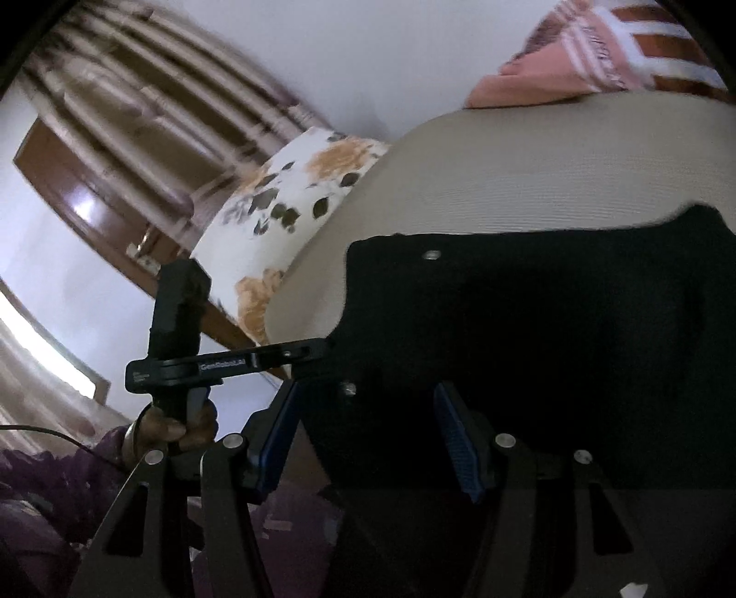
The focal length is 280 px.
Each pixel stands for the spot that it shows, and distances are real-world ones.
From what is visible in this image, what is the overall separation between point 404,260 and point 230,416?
4.630 feet

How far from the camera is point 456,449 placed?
86 mm

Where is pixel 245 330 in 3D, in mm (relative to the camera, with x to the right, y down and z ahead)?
(-296, 43, 648)

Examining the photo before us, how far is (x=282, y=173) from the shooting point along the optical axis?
2.256 feet

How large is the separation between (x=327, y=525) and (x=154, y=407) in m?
0.178

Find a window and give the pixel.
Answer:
[41,340]

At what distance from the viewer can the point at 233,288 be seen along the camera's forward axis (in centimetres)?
64.6

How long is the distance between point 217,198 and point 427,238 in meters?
0.961

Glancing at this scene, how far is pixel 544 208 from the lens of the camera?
18.4cm

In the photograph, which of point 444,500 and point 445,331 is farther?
point 445,331

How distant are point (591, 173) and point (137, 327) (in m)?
1.404

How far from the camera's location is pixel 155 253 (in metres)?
0.889

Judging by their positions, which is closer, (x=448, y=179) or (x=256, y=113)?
(x=448, y=179)

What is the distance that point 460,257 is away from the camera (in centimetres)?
18.5

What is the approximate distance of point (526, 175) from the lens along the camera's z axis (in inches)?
8.70

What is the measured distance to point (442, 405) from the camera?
106 millimetres

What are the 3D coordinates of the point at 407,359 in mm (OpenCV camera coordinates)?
(25, 29, 173)

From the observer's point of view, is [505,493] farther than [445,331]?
No
